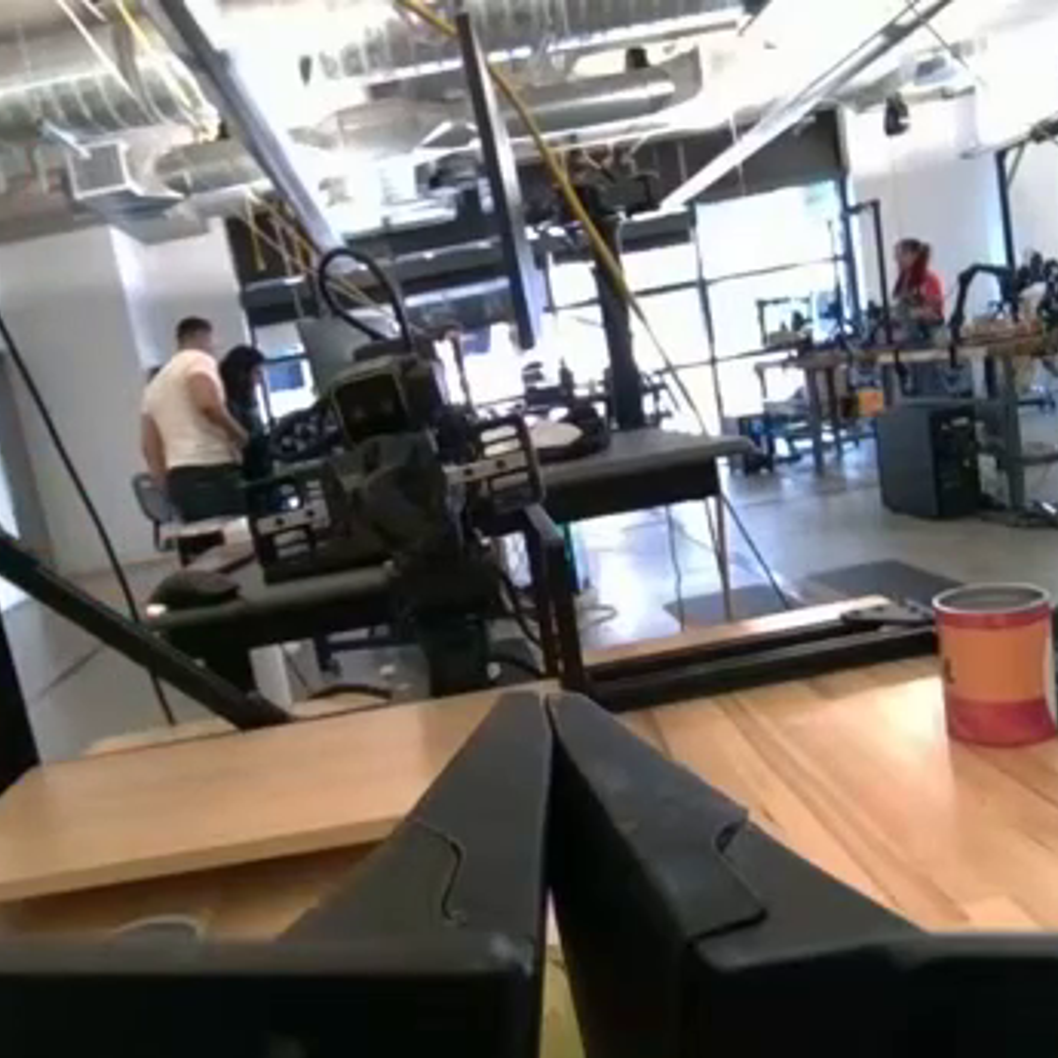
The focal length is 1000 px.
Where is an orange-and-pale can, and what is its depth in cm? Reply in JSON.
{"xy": [995, 614], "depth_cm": 59.0}
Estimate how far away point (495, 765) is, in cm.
8.6
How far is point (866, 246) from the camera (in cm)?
522.9
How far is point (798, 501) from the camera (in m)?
5.244
